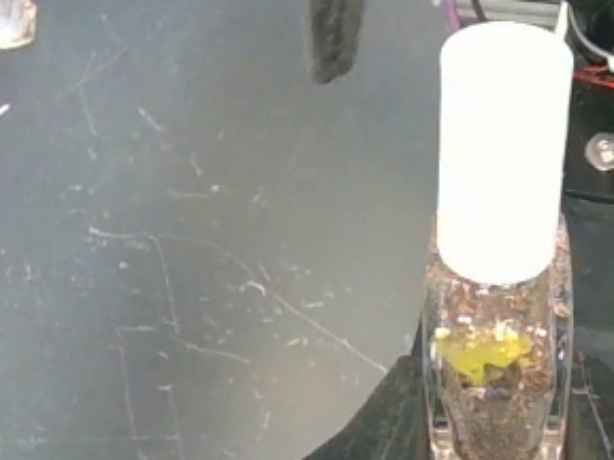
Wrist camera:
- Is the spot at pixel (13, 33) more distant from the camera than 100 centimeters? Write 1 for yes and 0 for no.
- 0
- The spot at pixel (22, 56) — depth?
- 61.5 centimeters.
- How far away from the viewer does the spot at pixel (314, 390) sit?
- 45.6 centimeters.
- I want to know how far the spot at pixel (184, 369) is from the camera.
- 49.0 centimeters.
